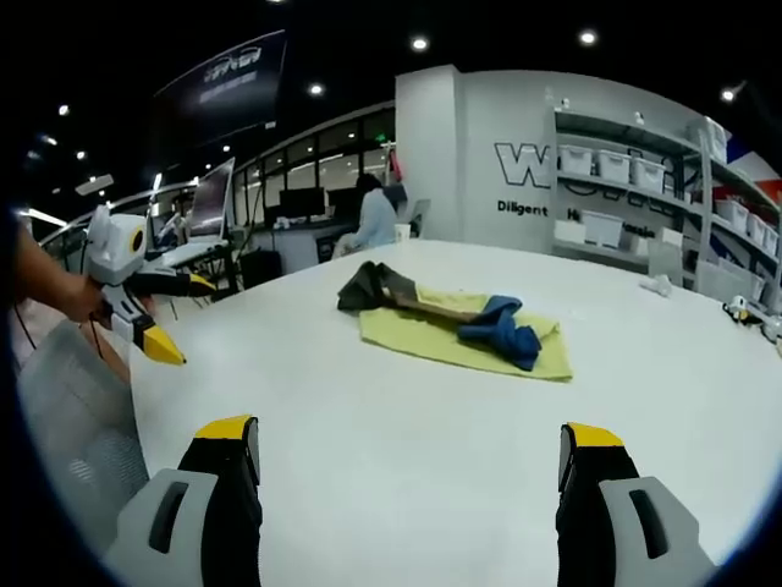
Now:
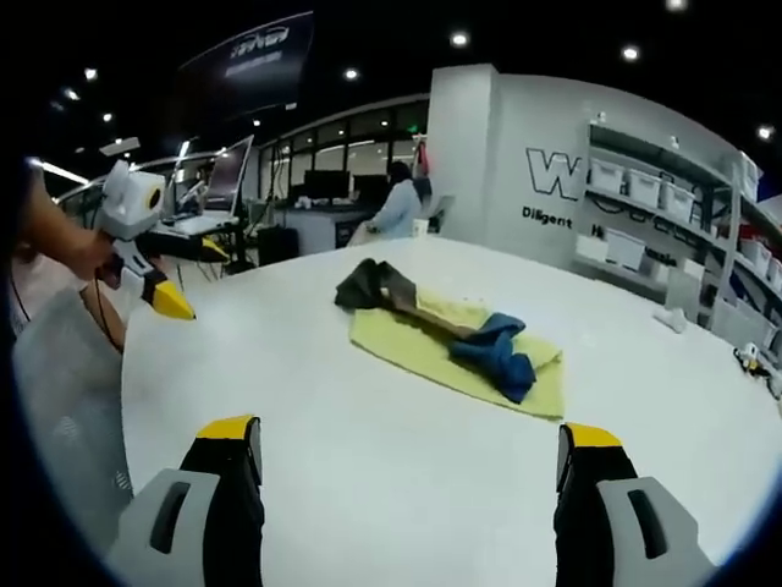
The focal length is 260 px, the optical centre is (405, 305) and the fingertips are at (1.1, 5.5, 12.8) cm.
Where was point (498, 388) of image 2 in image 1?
[508, 360]
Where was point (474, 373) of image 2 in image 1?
[484, 351]
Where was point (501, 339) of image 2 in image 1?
[503, 317]
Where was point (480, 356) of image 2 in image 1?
[487, 335]
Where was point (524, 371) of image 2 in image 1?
[530, 341]
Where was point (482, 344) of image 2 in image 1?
[486, 324]
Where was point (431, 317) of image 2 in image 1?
[434, 308]
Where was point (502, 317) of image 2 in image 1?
[500, 298]
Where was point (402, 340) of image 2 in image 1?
[410, 332]
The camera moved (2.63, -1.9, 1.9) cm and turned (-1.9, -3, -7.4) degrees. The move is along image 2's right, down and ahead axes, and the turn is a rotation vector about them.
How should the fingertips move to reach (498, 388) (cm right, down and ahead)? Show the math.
Match in image 1: (508, 360)
Lens distortion: small
Corrected for the turn = (508, 360) rotated by (1.9, 3, 7.4) degrees = (516, 366)
Shift in y = 366 − 388 = -22 px
Pixels from centre = 366 − 305 = 61 px
Depth = (focal length × move down − pixels from centre × move ahead) ÷ shift = (260 × (-1.9) − 61 × 1.9) ÷ (-22) = (-494 − 115.9) ÷ (-22) = -609.9 ÷ (-22) = 27.7 cm
Right of the camera ≈ 10.8 cm
Down from the camera ≈ 9.6 cm
From the fingertips = (right, down, depth) − fingertips = (10.8, 9.6, 27.7) − (1.1, 5.5, 12.8) = (9.7, 4.1, 14.9) cm
Between the fingers? no
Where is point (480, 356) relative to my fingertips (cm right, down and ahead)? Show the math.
Match in image 1: (487, 335)
Lens distortion: small
Corrected for the turn = (487, 335) rotated by (1.9, 3, 7.4) degrees = (498, 338)
Shift in x = 498 − 480 = 18 px
Pixels from centre = 498 − 405 = 93 px
Depth = (focal length × move right − pixels from centre × move ahead) ÷ shift = (260 × 2.63 − 93 × 1.9) ÷ 18 = (683.8 − 176.7) ÷ 18 = 507.1 ÷ 18 = 28.2 cm
Right of the camera ≈ 8.5 cm
Down from the camera ≈ 5.8 cm
From the fingertips = (right, down, depth) − fingertips = (8.5, 5.8, 28.2) − (1.1, 5.5, 12.8) = (7.4, 0.3, 15.4) cm
Between the fingers? no
